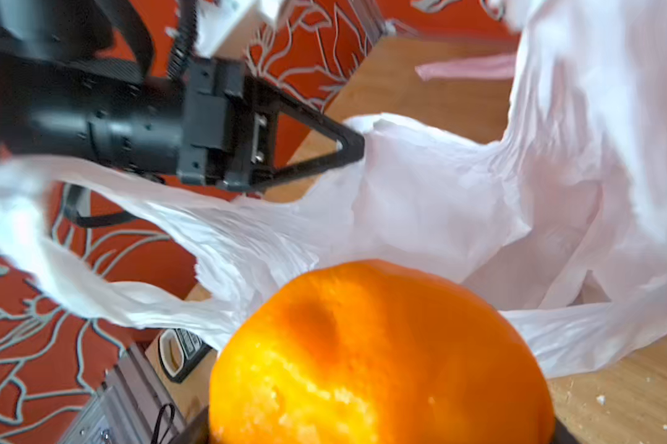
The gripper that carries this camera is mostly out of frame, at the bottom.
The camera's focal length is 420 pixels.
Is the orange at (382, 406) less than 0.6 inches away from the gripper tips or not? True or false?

false

